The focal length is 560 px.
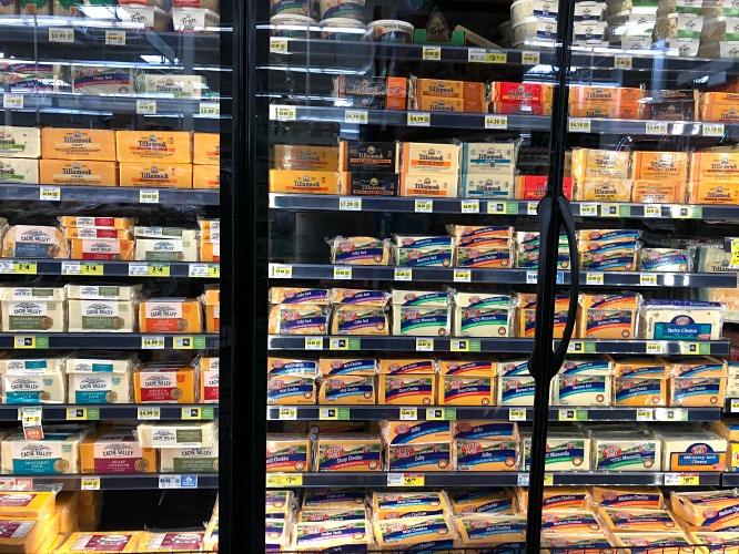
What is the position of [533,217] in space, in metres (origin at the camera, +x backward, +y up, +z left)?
(-2.05, 0.22, -0.60)

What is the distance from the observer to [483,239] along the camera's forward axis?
78.0 inches

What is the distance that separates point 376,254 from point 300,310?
0.34m

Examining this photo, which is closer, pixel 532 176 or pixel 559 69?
pixel 559 69

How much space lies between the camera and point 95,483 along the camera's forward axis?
1786mm

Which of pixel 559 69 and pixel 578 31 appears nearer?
pixel 559 69

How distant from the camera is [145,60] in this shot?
180 cm

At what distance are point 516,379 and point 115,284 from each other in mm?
1453

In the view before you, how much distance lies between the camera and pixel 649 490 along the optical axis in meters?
2.12

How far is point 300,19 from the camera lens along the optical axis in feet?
5.86

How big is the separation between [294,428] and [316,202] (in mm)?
899

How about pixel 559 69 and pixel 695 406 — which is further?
pixel 695 406

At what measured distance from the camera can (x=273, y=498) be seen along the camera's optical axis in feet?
6.61

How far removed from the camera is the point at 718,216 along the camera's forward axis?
183cm

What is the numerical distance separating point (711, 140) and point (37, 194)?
2.35 meters

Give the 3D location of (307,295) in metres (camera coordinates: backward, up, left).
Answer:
(-1.97, -0.06, 0.22)

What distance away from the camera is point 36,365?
1827 millimetres

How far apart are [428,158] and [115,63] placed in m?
1.07

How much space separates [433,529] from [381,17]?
5.77 feet

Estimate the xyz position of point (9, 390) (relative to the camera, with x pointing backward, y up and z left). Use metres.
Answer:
(-1.81, -0.37, 1.17)

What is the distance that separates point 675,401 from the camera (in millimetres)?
2023
